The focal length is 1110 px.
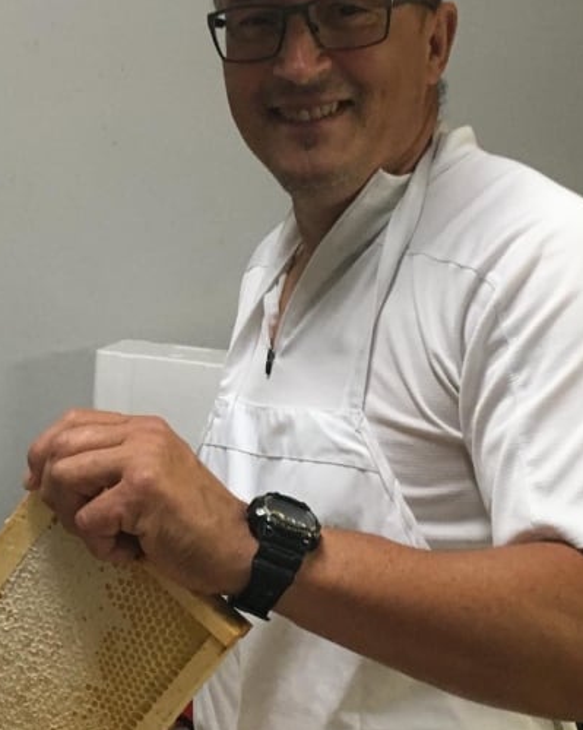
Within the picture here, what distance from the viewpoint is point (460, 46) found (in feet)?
7.16

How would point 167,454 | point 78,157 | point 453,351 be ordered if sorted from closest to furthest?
point 167,454
point 453,351
point 78,157

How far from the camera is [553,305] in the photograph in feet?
2.90

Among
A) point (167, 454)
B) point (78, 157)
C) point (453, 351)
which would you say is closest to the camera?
point (167, 454)

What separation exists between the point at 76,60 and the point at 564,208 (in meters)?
1.23

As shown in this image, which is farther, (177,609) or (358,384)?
(358,384)

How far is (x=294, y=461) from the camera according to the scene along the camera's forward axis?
1048 millimetres

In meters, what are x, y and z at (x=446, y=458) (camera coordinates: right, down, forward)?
(0.14, 0.08, 0.98)

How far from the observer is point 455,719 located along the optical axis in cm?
99

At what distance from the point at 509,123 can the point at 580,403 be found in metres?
1.48

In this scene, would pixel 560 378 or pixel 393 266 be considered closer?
pixel 560 378

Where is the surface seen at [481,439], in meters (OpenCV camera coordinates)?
(0.16, 0.06, 0.91)

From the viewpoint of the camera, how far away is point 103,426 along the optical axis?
82 cm

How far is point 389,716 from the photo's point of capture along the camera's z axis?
3.24ft

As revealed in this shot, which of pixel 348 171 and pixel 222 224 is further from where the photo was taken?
pixel 222 224

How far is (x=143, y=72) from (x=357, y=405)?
45.7 inches

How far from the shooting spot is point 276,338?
3.81ft

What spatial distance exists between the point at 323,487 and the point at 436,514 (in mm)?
107

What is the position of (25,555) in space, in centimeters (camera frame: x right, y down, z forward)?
(-21, 15, 85)

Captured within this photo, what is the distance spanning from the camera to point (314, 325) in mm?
1113

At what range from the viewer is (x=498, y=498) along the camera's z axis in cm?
87

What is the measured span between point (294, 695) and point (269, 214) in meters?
1.23

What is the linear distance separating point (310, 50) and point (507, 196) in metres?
0.23
